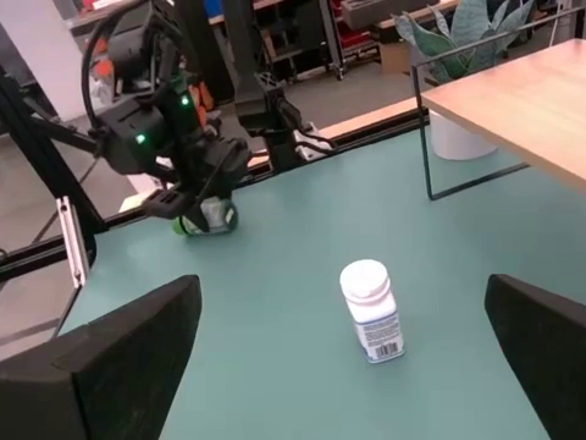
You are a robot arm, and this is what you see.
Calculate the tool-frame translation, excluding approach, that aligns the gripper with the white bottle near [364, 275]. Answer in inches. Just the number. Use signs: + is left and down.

-1.5, 3.8

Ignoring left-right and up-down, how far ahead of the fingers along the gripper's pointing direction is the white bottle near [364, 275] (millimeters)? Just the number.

189

